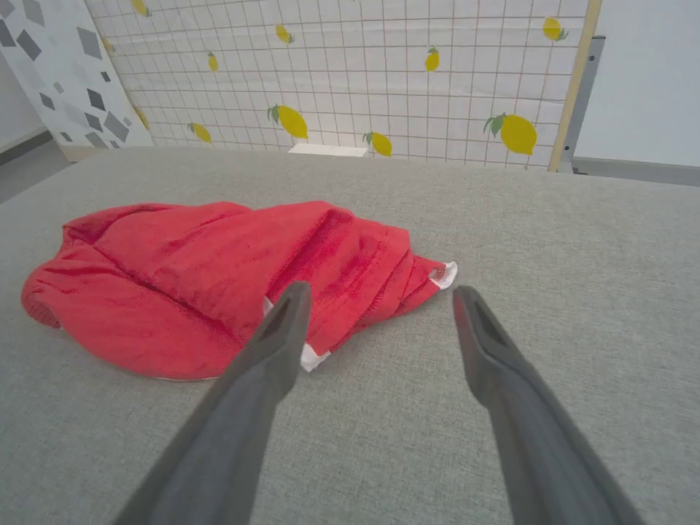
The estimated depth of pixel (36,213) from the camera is 42.0 centimetres.
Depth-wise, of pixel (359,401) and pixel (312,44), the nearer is pixel (359,401).
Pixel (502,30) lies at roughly 68.6 centimetres from the camera.
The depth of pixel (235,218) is 24.8 centimetres.
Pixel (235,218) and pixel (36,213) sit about 33.4 centimetres from each other.
